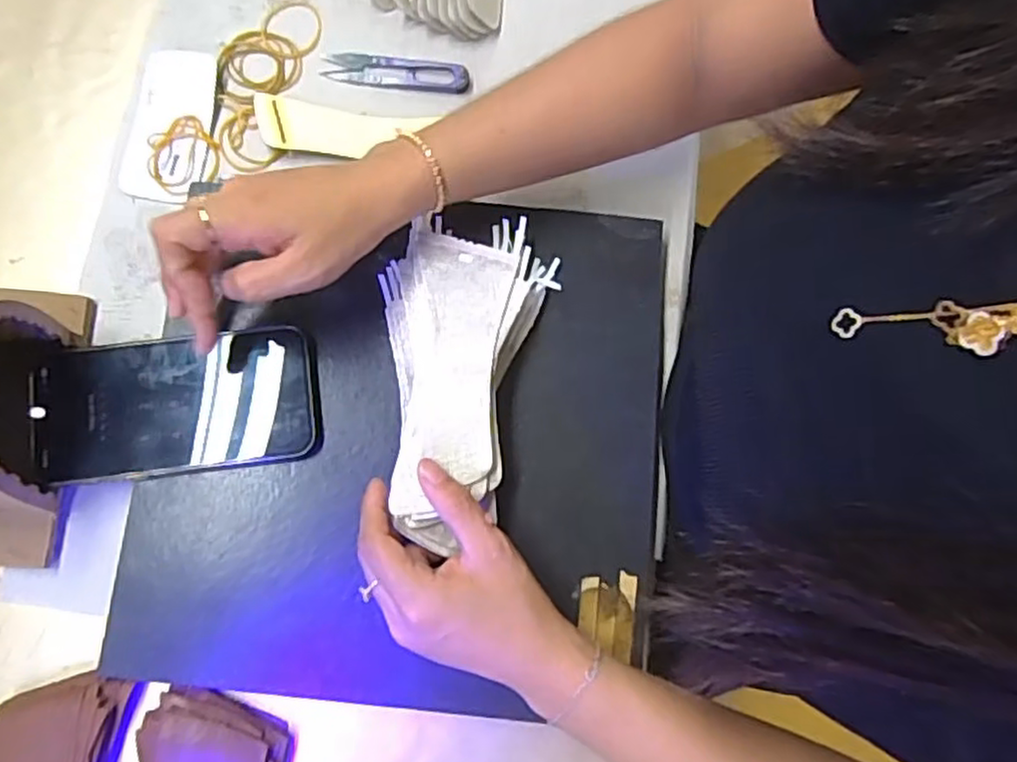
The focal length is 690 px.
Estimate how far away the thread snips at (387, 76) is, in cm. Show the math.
Edge pixels: (324, 66), (472, 81)
Real size ~ 10.3 cm
Size in pixels = sqrt((472 - 324)**2 + (81 - 66)**2) = 149 px
Distance from the camera = focal length * real size / size in pixels = 690 * 10.3 / 149 = 47.7 cm
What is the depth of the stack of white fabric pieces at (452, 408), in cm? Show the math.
Edge pixels: (429, 219), (438, 556)
Real size ~ 19.4 cm
Size in pixels = sqrt((438 - 429)**2 + (556 - 219)**2) = 337 px
Distance from the camera = focal length * real size / size in pixels = 690 * 19.4 / 337 = 39.7 cm
